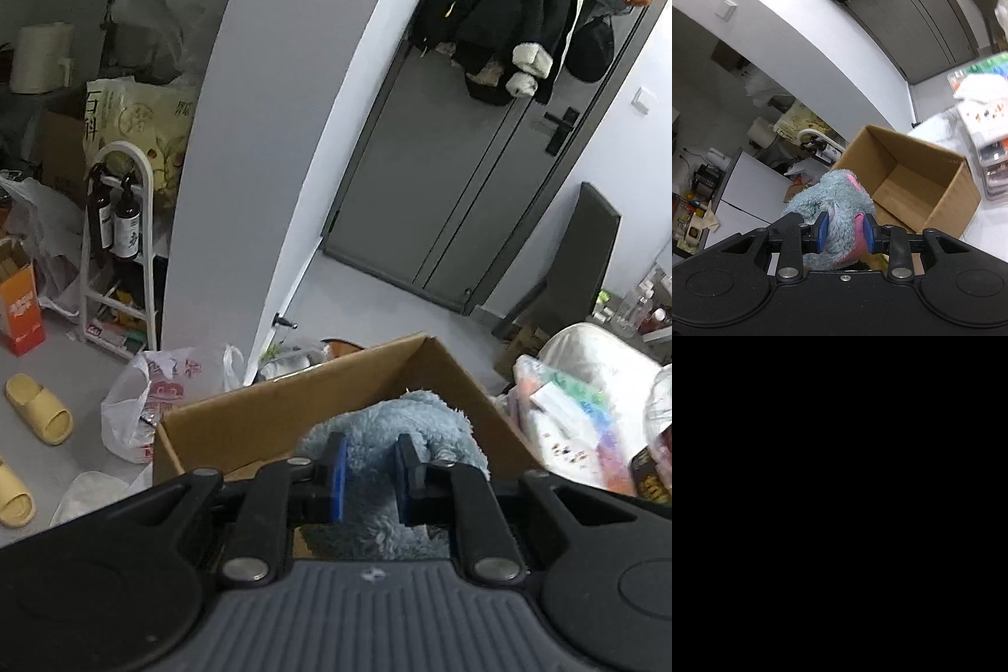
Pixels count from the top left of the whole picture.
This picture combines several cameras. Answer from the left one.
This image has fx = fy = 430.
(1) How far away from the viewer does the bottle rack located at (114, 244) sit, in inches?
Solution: 33.0 in.
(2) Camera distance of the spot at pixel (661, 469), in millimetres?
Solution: 280 mm.
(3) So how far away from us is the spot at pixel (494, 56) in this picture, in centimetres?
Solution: 108.1 cm.
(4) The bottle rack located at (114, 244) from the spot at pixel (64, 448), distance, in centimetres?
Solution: 50.2 cm.
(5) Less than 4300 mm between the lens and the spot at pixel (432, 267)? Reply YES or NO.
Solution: YES.
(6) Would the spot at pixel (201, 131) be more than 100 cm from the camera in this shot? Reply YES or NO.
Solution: NO.
